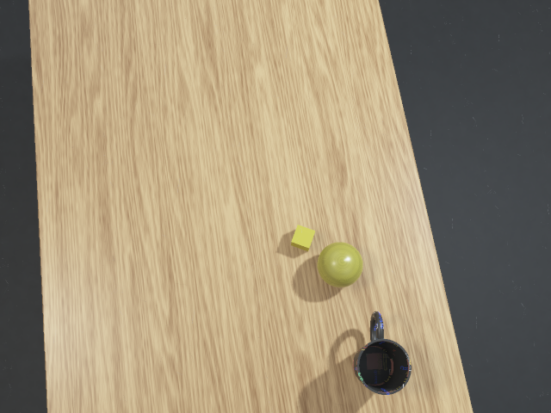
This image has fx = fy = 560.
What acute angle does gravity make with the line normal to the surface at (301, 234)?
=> 0 deg
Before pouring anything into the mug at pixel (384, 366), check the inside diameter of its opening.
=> 6.5 cm
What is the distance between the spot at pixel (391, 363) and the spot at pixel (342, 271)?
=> 15.7 cm
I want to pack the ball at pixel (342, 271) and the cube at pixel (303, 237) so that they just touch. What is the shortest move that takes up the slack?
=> 1.8 cm
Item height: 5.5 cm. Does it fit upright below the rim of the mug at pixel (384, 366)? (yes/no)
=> yes
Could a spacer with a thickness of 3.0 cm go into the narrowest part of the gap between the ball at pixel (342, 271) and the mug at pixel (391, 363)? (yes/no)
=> yes
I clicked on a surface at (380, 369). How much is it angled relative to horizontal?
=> 0 deg
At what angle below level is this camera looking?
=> 75 deg
